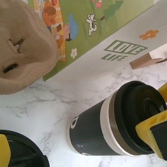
how far till the fingertips are even with the takeout coffee @ [92, 133]
(a) 23.4 cm
(b) 12.1 cm
Answer: b
Which side would I find the takeout coffee @ [92, 133] on relative to my fingers, left or right?
(a) right
(b) left
Answer: b
